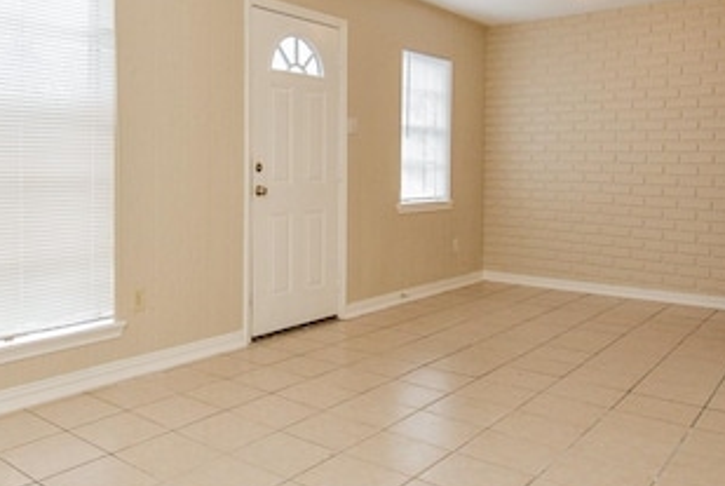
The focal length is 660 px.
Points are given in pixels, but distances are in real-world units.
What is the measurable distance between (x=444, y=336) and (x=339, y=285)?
874mm

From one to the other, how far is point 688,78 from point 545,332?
2747 mm

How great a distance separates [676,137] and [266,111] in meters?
3.85

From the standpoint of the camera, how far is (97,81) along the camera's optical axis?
3174 mm

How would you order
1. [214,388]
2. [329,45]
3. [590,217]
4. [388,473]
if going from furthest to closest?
[590,217] > [329,45] > [214,388] > [388,473]

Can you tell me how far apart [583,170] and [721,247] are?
1271mm

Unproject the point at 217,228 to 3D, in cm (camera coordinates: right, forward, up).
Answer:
(-92, 398, 9)

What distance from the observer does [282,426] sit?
119 inches

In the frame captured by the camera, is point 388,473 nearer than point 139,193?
Yes

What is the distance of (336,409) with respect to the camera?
10.7 ft

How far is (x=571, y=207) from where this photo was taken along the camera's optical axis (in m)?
6.76

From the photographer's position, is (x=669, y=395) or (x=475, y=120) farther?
(x=475, y=120)

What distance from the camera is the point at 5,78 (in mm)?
2780

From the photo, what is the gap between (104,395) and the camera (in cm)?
323

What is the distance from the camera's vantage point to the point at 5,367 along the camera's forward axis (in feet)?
9.51

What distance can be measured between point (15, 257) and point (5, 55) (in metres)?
0.95

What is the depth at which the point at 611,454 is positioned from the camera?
2973 mm

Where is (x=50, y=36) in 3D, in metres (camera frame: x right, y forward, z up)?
(-1.53, 2.94, 1.01)

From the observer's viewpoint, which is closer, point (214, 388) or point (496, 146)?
point (214, 388)

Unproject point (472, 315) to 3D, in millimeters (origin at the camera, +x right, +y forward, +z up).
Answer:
(816, 5501, -556)

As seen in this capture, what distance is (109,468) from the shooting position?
8.13 ft

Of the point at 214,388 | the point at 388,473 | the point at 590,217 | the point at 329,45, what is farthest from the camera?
the point at 590,217

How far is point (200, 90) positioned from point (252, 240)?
105 cm
